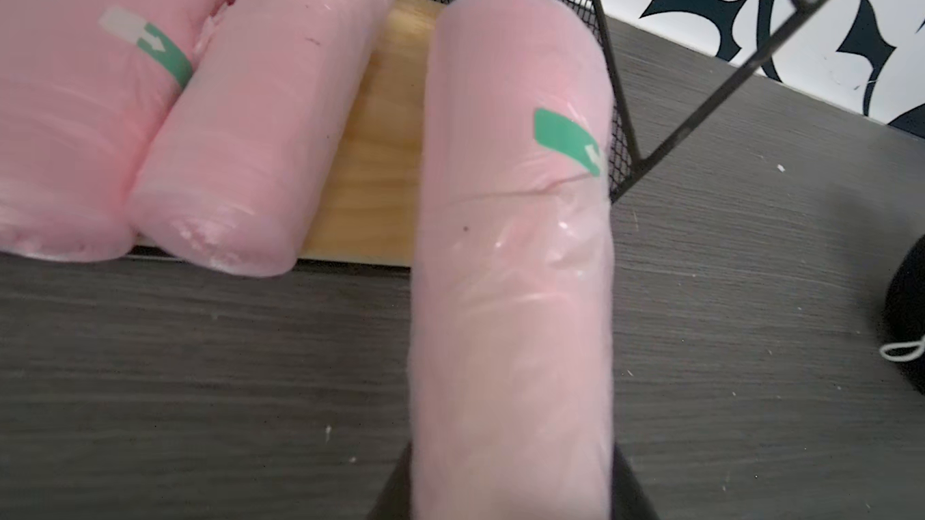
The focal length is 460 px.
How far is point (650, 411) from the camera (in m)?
0.214
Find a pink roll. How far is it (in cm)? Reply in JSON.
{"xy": [238, 165], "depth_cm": 13.1}
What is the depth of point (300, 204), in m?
0.142
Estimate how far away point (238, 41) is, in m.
0.147
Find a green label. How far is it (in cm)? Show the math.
Pixel: (561, 133)
Endpoints: (533, 119), (603, 160)
Apparent size = sqrt((603 - 533)^2 + (160 - 119)^2) = 81 px
Actual size: about 1.7 cm
Depth = focal length * actual size / apparent size = 460 * 1.7 / 81 = 9.7 cm
